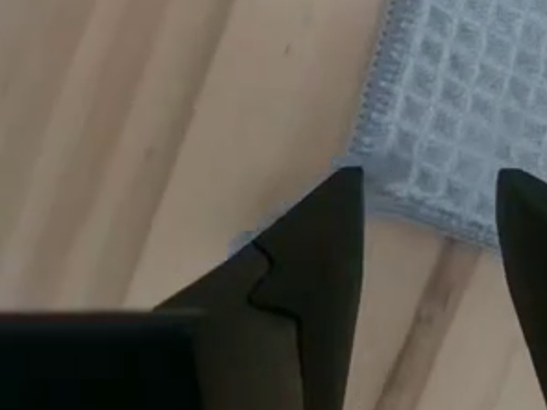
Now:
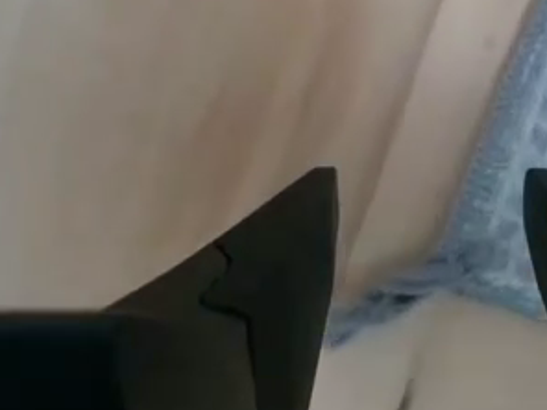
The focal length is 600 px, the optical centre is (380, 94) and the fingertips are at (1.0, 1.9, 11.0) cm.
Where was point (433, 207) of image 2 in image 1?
[329, 117]
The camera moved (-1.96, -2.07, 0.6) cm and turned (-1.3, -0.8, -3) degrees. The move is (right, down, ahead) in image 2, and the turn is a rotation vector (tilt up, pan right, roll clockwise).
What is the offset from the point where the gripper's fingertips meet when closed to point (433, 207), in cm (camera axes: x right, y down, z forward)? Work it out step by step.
In image 1: (329, 117)
Lens distortion: small
Corrected for the turn = (329, 117) rotated by (1.3, 0.8, 3) degrees = (337, 101)
Shift in y = 101 - 207 = -106 px
Pixels from centre = 101 - 94 = 7 px
Depth = (focal length × move down - pixels from centre × move ahead) / shift = (600 × (-2.07) - 7 × 0.6) / (-106) = (-1242 - 4.2) / (-106) = -1246.2 / (-106) = 11.8 cm
Right of the camera = (x - centre x) × depth / focal length = (433 - 380) × 11.8 / 600 = 1.0 cm
Down from the camera = (y - centre y) × depth / focal length = (207 - 94) × 11.8 / 600 = 2.2 cm
From the fingertips = (right, down, depth) - fingertips = (1.0, 2.2, 11.8) - (1.0, 1.9, 11.0) = (0.0, 0.3, 0.8) cm
Between the fingers? maybe
